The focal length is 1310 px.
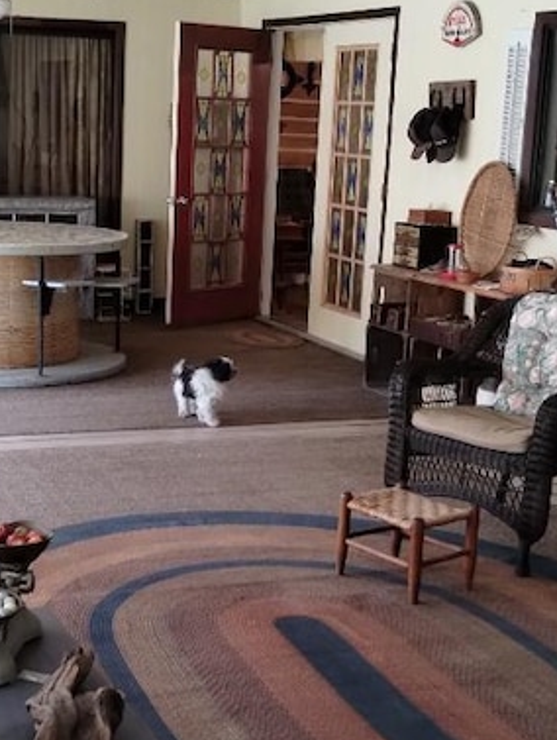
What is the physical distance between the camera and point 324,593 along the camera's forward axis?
14.3ft

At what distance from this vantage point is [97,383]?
7.33 m

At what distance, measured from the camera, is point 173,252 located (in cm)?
902

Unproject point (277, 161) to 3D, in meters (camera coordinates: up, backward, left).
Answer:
(1.52, -9.69, 0.01)

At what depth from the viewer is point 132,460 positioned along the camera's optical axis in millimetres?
5808

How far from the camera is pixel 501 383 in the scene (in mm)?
5625

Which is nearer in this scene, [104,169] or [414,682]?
[414,682]

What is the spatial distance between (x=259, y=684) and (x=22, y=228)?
16.2ft

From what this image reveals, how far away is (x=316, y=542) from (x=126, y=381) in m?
2.79

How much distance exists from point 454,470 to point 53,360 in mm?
3163

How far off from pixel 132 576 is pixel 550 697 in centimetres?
145

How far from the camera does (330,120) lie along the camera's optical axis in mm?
8938

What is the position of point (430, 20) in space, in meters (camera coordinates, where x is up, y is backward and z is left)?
(2.00, -7.65, -0.86)

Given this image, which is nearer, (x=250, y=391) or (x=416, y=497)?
(x=416, y=497)

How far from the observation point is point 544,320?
5489 mm

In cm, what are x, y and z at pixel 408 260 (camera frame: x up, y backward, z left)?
(62, -748, -73)

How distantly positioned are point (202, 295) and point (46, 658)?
21.9 ft

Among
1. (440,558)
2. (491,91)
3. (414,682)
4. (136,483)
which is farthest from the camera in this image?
(491,91)

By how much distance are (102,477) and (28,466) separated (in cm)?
36

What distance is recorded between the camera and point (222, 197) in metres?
9.27

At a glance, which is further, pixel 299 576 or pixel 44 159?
pixel 44 159

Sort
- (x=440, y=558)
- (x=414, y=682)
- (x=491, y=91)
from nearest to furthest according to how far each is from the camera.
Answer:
(x=414, y=682), (x=440, y=558), (x=491, y=91)

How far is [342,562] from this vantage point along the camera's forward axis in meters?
4.55
